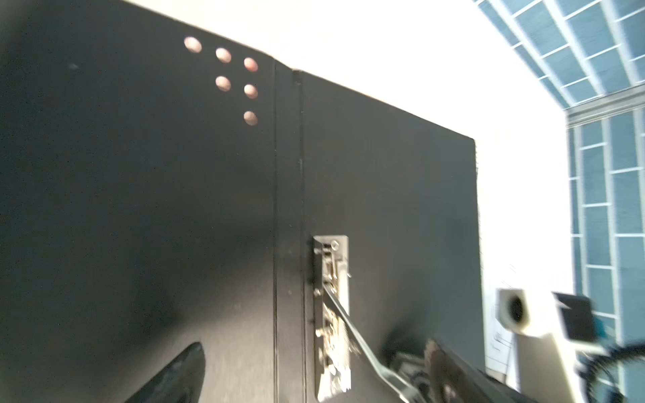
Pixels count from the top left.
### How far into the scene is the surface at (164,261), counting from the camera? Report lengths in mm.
Approx. 107 mm

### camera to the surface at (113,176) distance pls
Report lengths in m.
Approx. 0.099 m

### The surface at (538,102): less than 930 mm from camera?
Yes

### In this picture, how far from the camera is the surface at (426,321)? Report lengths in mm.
Approx. 212 mm

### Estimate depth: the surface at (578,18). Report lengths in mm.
Approx. 338 mm

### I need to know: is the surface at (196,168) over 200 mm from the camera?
No

